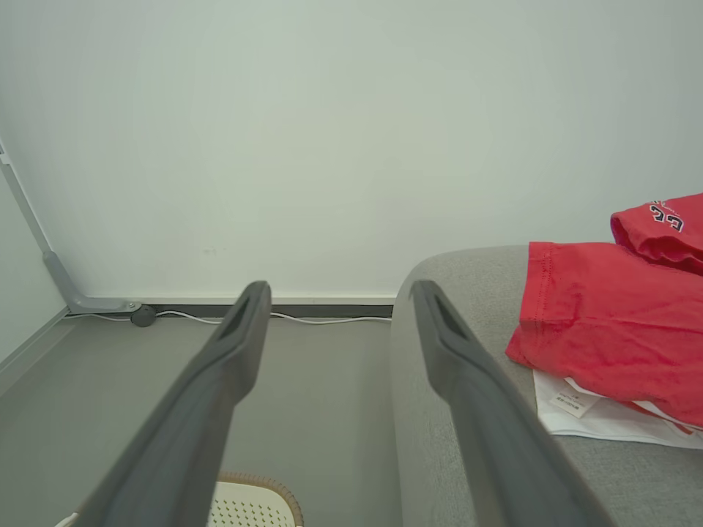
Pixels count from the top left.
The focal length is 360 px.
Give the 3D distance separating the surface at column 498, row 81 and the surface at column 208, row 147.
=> 571 mm.
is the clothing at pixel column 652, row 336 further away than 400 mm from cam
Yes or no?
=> No.
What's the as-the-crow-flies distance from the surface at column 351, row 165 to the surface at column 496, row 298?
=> 430 mm.
